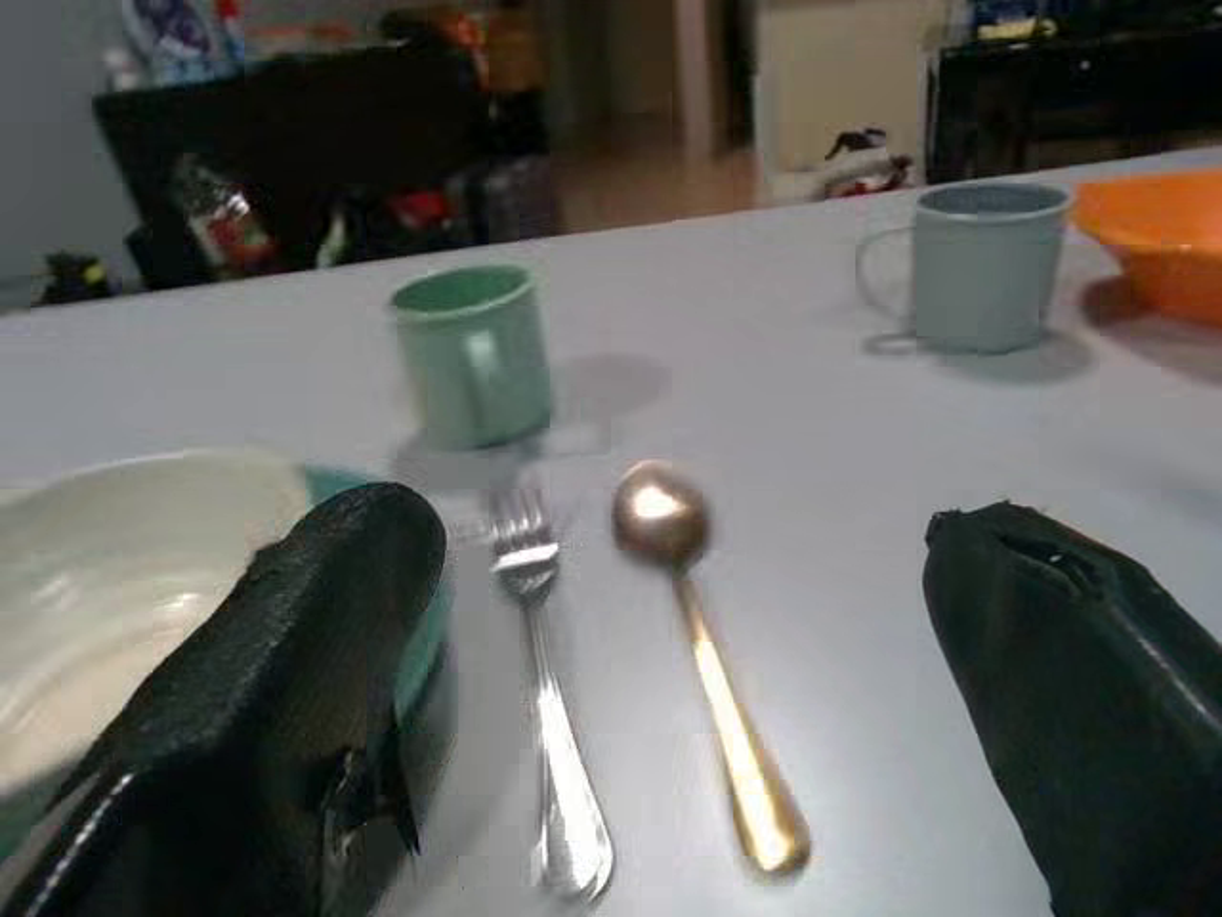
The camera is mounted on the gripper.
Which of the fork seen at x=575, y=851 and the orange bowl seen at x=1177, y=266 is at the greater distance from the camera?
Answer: For the fork seen at x=575, y=851 versus the orange bowl seen at x=1177, y=266, the deeper object is the orange bowl.
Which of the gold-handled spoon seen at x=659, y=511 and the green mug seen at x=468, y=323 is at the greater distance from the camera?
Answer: For the gold-handled spoon seen at x=659, y=511 versus the green mug seen at x=468, y=323, the deeper object is the green mug.
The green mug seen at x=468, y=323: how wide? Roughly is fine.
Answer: The real-world width of the green mug seen at x=468, y=323 is close to 71 mm.
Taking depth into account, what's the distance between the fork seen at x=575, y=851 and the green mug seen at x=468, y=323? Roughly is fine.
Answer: The vector from the fork seen at x=575, y=851 to the green mug seen at x=468, y=323 has a length of 242 mm.
